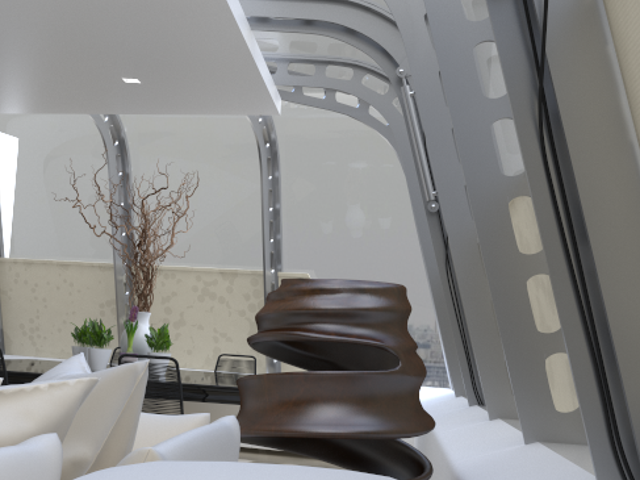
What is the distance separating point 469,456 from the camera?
4281 mm

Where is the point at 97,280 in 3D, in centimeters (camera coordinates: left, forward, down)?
(223, 1171, 41)

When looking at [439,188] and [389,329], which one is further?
[439,188]

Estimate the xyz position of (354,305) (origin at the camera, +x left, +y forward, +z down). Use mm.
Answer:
(-102, 3446, 195)

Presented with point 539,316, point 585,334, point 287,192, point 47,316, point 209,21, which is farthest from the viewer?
point 47,316

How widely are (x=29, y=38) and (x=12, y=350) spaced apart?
5277 millimetres

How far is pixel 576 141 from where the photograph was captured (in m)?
2.68

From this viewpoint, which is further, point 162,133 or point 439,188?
point 162,133

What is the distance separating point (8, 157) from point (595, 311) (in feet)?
32.6

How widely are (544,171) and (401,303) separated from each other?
36.2 inches

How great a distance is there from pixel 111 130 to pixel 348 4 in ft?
14.6

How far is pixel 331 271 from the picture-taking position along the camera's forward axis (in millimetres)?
11003

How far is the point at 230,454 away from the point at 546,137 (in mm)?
1061

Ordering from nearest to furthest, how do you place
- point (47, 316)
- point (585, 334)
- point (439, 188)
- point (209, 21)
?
point (585, 334)
point (439, 188)
point (209, 21)
point (47, 316)

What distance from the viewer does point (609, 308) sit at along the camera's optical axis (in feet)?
8.65

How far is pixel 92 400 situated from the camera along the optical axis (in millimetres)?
2027

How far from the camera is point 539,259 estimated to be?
4.27 metres

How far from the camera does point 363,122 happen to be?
1012 cm

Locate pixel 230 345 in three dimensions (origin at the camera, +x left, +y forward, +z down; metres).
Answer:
(0.87, 11.40, 1.03)

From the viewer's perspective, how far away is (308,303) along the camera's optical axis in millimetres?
3464

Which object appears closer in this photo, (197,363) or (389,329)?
(389,329)

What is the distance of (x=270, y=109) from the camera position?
31.0 feet

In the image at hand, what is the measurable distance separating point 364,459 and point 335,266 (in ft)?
23.3
